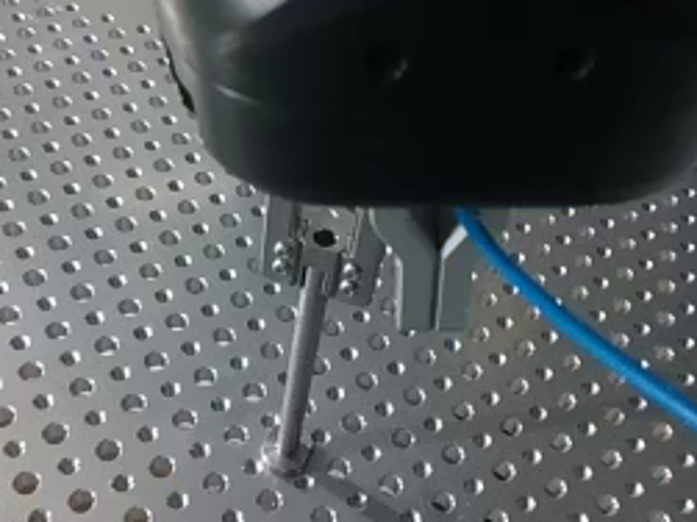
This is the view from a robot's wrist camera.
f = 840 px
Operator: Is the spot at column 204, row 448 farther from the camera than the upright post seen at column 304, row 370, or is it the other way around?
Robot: spot at column 204, row 448
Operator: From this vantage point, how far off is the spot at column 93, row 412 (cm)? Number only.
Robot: 31.3
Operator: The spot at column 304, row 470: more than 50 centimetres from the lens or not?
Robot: no
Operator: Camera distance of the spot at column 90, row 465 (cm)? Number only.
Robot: 29.9
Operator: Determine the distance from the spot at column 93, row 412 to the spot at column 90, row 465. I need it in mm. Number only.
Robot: 21
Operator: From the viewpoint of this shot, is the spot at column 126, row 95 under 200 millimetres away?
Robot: no
